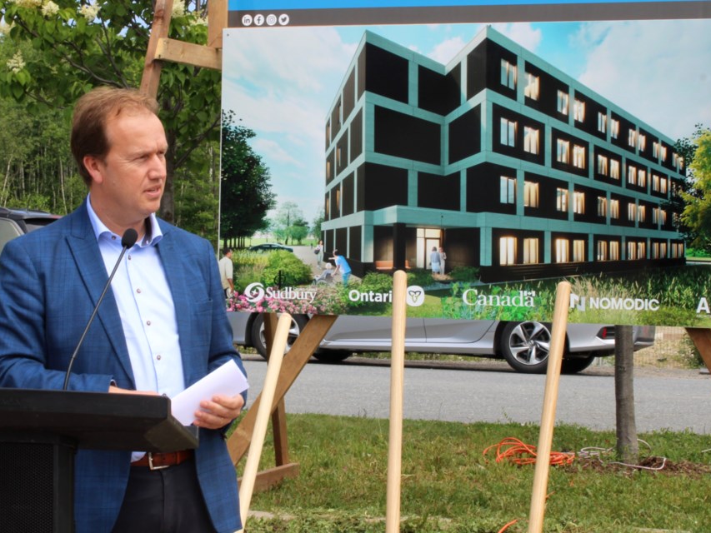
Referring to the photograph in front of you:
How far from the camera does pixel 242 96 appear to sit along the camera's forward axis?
14.1 feet

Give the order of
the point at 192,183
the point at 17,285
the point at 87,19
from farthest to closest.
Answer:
the point at 192,183 > the point at 87,19 > the point at 17,285

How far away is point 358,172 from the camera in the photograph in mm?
4262

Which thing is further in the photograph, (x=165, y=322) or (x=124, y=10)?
(x=124, y=10)

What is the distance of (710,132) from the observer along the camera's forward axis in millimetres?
3999

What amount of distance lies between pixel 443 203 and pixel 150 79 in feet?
5.76

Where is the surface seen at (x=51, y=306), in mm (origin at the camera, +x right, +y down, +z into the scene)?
(-710, 92, 2081)

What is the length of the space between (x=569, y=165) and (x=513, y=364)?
733 cm

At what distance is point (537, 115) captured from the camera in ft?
13.9

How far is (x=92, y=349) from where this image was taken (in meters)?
2.08

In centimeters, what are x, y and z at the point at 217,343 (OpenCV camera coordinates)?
(-37, 21, 239)

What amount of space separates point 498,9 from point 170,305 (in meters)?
2.41

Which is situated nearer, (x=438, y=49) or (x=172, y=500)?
(x=172, y=500)

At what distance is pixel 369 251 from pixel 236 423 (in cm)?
301

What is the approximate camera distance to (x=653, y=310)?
12.7 ft

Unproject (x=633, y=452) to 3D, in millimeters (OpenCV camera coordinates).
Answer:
(1802, 1209, 5711)

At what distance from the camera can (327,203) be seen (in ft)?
14.2

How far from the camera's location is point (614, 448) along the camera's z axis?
607 centimetres

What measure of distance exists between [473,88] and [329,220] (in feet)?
3.07

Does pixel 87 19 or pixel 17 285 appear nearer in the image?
pixel 17 285

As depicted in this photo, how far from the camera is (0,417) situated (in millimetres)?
1709

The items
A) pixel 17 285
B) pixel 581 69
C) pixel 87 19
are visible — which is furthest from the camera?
pixel 87 19

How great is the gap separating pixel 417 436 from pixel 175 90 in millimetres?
3727
